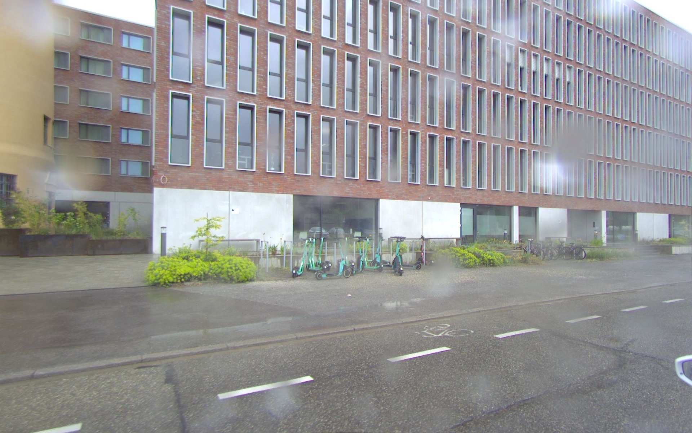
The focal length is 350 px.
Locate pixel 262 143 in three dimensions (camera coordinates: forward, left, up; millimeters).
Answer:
(16392, 3988, 3365)

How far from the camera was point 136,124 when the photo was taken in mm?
35060

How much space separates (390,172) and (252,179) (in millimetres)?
8048

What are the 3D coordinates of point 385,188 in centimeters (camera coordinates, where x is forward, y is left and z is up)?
(1951, -202, 161)

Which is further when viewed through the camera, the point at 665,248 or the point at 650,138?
the point at 650,138

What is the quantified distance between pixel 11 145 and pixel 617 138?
43.8m

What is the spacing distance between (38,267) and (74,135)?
29.9 m

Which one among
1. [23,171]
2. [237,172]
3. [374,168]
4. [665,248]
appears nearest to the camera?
[237,172]

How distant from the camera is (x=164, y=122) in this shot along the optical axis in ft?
47.5

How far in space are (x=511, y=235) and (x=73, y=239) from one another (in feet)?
79.4

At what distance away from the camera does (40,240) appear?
13134 millimetres

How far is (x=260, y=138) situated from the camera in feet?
53.5

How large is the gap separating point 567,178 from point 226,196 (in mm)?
25515

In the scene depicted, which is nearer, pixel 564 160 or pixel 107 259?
pixel 107 259

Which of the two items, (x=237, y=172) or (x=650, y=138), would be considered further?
(x=650, y=138)

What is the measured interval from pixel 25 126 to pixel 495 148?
29.2 metres

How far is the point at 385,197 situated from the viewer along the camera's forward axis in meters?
19.6

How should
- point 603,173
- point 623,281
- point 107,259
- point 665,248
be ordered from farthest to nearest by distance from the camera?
point 603,173
point 665,248
point 623,281
point 107,259

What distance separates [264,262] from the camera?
12.1m

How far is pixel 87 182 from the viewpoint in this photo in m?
33.0

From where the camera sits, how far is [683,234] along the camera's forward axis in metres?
37.0

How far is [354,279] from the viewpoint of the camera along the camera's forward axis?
10120mm

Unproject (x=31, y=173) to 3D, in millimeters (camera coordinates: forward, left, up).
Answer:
(21425, 19133, 2639)
